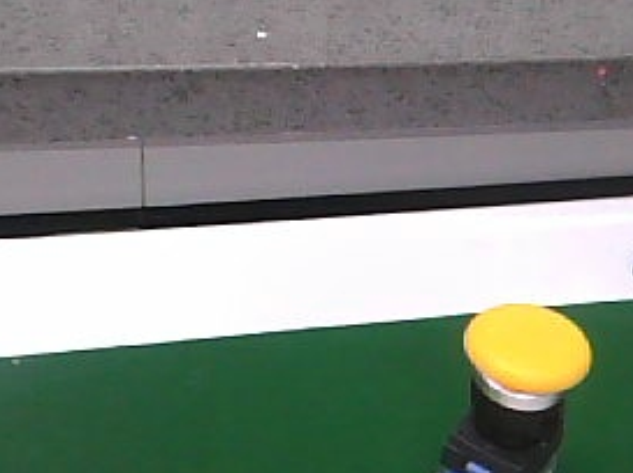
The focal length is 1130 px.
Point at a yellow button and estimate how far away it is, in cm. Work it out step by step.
Location: (532, 348)
Edges: (467, 348), (590, 348)
Size in pixels = 590 - 467 = 123 px
Actual size ≈ 3.6 cm
Distance = focal length · actual size / size in pixels = 1130 · 3.6 / 123 = 33.1 cm
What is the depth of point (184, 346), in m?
0.43
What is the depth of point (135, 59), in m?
0.54
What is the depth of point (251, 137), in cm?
58.4
